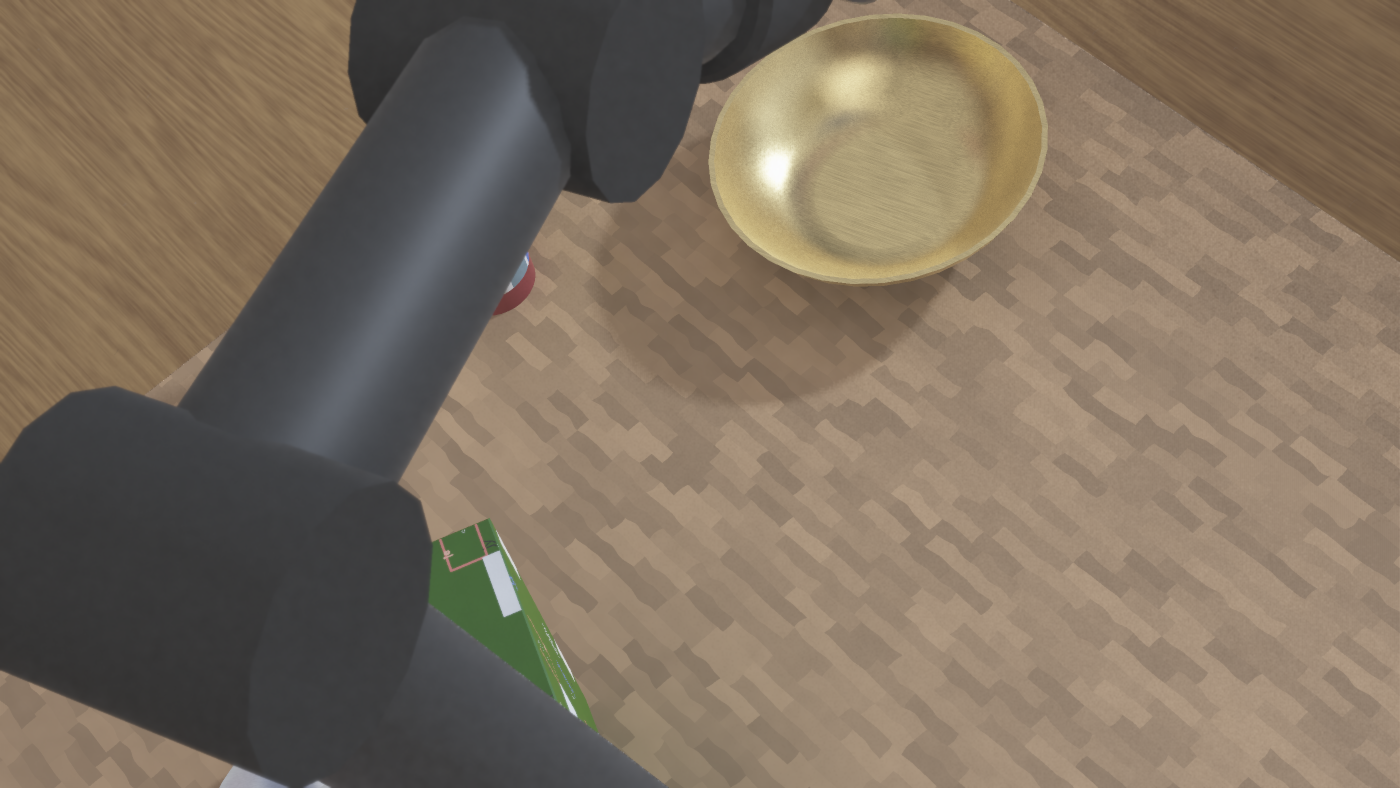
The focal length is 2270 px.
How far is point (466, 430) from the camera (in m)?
1.17
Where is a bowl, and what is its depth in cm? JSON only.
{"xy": [878, 149], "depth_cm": 121.5}
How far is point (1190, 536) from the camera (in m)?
1.06
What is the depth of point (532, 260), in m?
1.22
